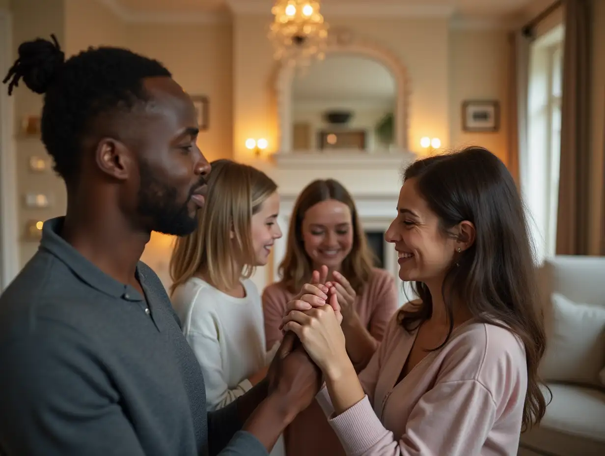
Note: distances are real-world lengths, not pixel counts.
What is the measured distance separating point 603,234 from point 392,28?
283cm

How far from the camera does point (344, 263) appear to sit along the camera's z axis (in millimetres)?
1972

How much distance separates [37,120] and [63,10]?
3.04ft

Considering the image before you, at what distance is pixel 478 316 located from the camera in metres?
1.05

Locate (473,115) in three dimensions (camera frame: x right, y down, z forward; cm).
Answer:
(182, -120, 520)

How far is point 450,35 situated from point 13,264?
186 inches

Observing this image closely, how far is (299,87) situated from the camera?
5.11 metres

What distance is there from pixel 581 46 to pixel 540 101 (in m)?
1.15

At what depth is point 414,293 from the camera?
1417 mm

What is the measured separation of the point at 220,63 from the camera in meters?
5.22

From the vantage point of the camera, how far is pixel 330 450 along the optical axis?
1430mm

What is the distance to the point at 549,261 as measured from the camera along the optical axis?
9.48 feet

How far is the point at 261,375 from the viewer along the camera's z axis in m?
1.40

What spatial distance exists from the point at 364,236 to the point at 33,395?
1602 millimetres

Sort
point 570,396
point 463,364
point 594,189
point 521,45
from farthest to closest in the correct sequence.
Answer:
point 521,45 → point 594,189 → point 570,396 → point 463,364

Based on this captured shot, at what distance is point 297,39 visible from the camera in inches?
125

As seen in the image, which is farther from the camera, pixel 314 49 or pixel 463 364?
pixel 314 49

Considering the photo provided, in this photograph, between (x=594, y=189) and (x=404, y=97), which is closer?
(x=594, y=189)

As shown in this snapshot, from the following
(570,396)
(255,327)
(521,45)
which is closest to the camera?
(255,327)

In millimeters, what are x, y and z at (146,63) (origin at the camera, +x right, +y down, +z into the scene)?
(-234, -246, 732)

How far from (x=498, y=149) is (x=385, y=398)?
465cm

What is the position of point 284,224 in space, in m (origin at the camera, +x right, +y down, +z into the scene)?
(-0.18, -0.04, 4.95)

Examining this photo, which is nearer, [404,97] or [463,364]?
[463,364]
